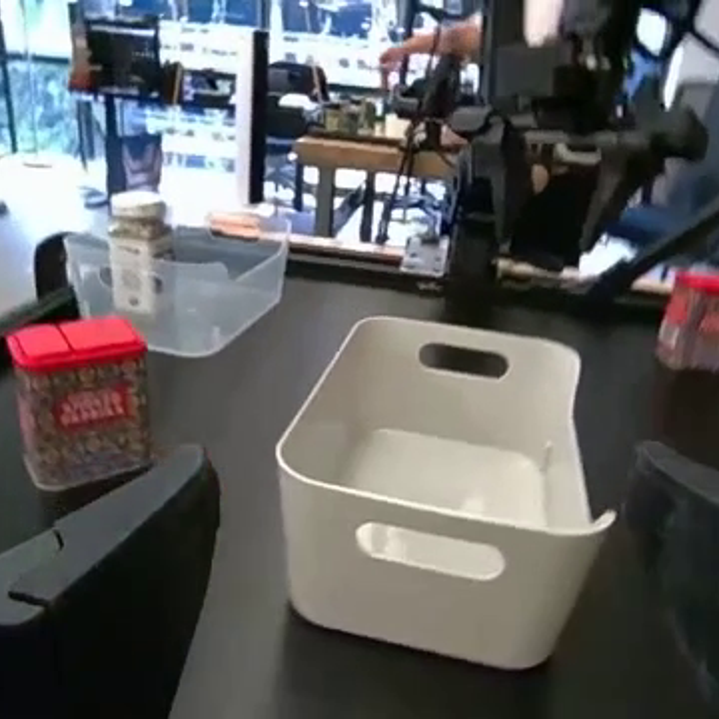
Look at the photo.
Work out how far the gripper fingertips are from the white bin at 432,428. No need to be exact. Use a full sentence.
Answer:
The Euclidean distance from the gripper fingertips to the white bin at 432,428 is 34 centimeters.
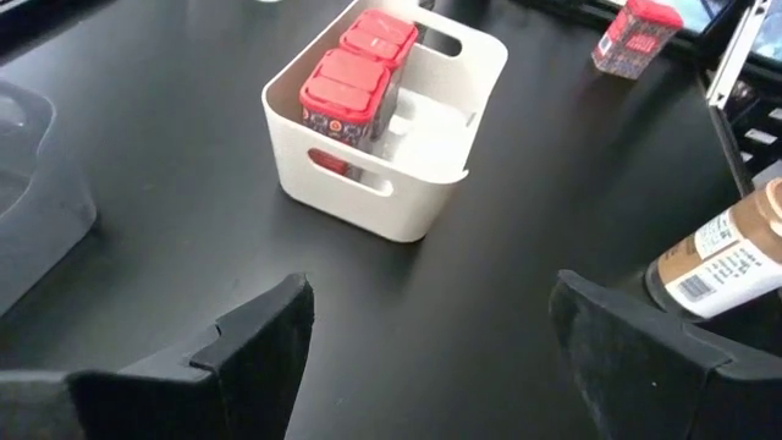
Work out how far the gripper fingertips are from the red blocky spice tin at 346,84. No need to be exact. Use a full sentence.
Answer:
The Euclidean distance from the gripper fingertips to the red blocky spice tin at 346,84 is 19 centimeters.
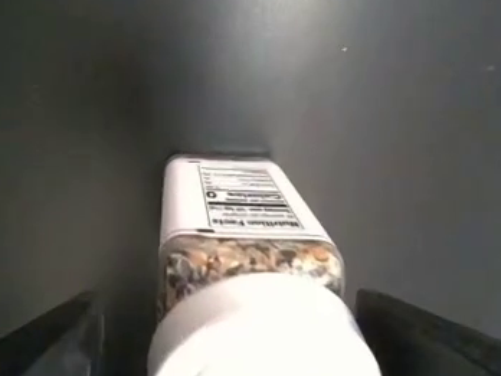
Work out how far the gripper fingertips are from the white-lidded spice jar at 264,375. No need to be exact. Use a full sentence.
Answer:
The Euclidean distance from the gripper fingertips to the white-lidded spice jar at 264,375 is 4 centimeters.
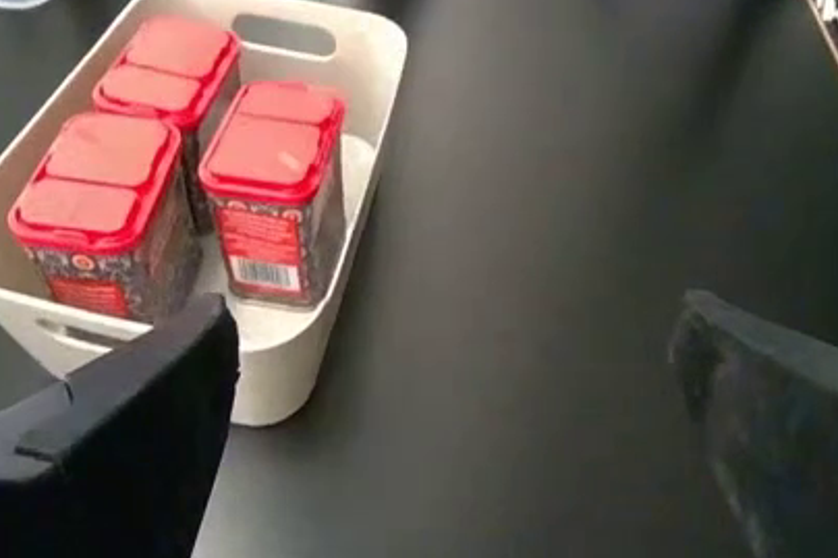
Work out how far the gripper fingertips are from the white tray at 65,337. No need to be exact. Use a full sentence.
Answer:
The Euclidean distance from the gripper fingertips to the white tray at 65,337 is 19 centimeters.
